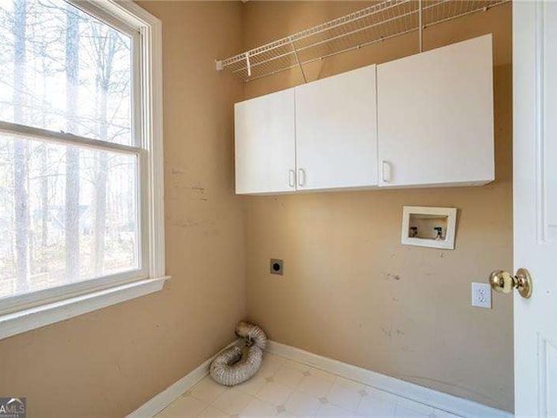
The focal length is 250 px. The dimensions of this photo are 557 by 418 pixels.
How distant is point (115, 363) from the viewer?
1209mm

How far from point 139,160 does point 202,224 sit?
0.54m

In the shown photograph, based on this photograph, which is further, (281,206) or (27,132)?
(281,206)

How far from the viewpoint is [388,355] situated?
1527mm

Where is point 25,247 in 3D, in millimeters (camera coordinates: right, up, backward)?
(-1008, -155, -988)

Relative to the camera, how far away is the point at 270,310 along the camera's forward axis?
76.4 inches

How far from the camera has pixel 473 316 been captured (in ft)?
4.30

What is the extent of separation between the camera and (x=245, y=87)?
1.99 metres

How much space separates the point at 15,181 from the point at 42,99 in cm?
36

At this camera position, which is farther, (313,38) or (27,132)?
(313,38)

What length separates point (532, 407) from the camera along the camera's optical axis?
0.60m

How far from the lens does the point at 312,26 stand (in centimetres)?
170

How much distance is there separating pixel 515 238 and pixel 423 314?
3.08 feet

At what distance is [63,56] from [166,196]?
0.76m

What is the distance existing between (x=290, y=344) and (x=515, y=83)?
188cm

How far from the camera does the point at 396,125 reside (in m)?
1.17

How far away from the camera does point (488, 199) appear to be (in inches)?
49.9

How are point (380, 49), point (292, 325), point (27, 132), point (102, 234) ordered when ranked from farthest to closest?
point (292, 325), point (380, 49), point (102, 234), point (27, 132)

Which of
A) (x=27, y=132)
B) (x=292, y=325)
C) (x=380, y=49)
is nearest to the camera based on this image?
(x=27, y=132)

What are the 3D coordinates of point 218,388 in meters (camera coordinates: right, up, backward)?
(-0.38, -1.12, -1.54)

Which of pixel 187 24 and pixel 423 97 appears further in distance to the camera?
pixel 187 24

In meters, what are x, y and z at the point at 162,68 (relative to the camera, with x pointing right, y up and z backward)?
(-0.66, 0.80, -1.41)

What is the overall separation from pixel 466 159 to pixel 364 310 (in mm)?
1049
